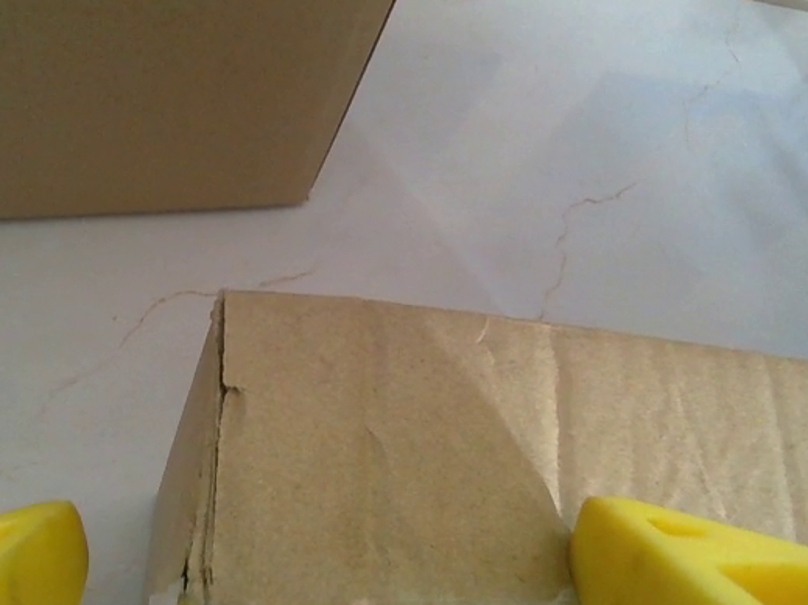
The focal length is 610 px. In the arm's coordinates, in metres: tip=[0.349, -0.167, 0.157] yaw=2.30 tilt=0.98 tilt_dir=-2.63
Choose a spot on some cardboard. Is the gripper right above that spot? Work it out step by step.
Cardboard: pixel (385, 467)
Where the gripper would land: (328, 531)
Gap right in the picture: about 0.005 m
Gap up in the picture: about 0.009 m
Picture right, in the arm's axes = (cos(yaw), sin(yaw)) = (cos(2.30), sin(2.30)) = (-0.666, 0.746)
Picture up, in the arm's axes = (-sin(yaw), cos(yaw)) = (-0.746, -0.666)
Move = gap right * picture right + gap up * picture up = 0.005 * (-0.666, 0.746) + 0.009 * (-0.746, -0.666) = (-0.010, -0.002) m
Target = tip + move = (0.349, -0.167) + (-0.010, -0.002) = (0.339, -0.169) m
Distance to move = sqrt((-0.010)^2 + (-0.002)^2) = 0.010 m
Lined up (within 0.02 m)? 0.010 < 0.02, so yes
